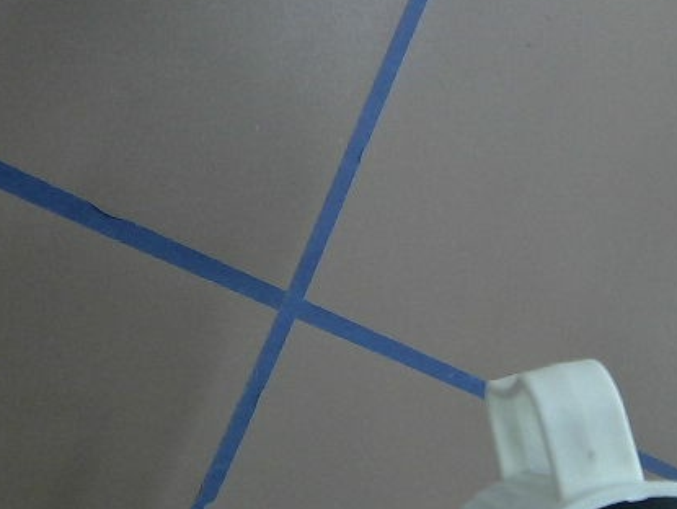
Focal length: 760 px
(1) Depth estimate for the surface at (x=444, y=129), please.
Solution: 15.8 inches.
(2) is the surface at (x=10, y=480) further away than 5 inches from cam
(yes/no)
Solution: Yes.
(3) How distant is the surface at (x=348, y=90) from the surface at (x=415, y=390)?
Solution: 6.4 inches.
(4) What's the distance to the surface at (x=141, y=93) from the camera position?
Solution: 12.8 inches.
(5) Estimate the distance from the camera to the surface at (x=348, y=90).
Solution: 14.6 inches.
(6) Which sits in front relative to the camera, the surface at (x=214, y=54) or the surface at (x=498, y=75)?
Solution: The surface at (x=214, y=54).
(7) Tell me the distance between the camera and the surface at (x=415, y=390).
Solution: 16.0 inches.
